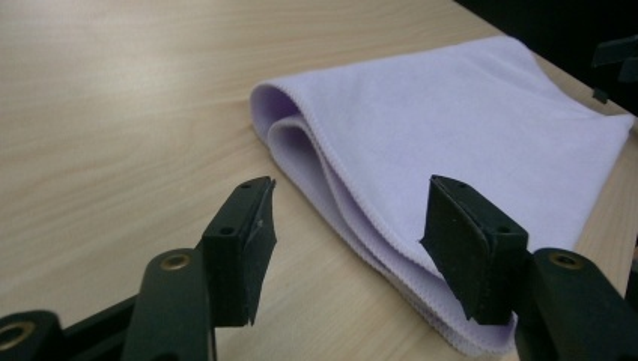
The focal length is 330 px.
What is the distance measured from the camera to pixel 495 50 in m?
0.38

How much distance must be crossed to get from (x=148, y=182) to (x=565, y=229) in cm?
27.7

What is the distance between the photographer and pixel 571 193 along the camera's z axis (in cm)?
26.9

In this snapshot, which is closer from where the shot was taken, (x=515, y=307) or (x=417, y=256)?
(x=515, y=307)

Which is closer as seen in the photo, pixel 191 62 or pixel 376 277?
pixel 376 277

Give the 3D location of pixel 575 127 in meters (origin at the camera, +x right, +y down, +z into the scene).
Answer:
(0.274, -0.058, 0.346)

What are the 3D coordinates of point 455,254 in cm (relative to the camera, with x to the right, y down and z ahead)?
(3.5, 1.9, 8.3)

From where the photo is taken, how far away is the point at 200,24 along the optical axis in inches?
10.89

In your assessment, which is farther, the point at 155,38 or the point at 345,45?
the point at 345,45

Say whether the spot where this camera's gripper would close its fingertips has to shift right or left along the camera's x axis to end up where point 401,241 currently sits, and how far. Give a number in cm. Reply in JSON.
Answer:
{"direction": "right", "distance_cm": 3.2}

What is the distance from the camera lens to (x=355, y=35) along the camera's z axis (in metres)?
0.36

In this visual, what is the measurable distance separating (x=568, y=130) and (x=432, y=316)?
29.3cm

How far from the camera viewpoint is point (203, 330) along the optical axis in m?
0.05

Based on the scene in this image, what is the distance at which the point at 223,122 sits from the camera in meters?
0.21

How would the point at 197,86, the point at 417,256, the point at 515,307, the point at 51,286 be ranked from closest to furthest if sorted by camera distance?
the point at 515,307 < the point at 51,286 < the point at 417,256 < the point at 197,86

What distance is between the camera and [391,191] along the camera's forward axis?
204 mm

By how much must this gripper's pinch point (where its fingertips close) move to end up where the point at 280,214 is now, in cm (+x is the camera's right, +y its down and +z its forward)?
(-3.1, 1.1, 6.7)

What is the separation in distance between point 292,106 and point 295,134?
0.02 meters

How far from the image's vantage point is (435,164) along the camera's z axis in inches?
9.40

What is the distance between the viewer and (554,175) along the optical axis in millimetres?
280

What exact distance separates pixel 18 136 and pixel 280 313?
0.511 feet

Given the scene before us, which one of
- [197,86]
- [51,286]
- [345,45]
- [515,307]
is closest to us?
[515,307]

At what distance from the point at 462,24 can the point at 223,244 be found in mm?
573

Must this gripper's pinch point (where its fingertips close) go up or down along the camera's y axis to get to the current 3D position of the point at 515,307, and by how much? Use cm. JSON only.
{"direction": "down", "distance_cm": 2.1}

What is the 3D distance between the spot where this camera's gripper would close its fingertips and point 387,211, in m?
0.08

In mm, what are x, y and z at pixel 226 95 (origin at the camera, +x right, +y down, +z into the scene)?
(-65, -60, 228)

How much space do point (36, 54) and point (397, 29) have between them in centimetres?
36.6
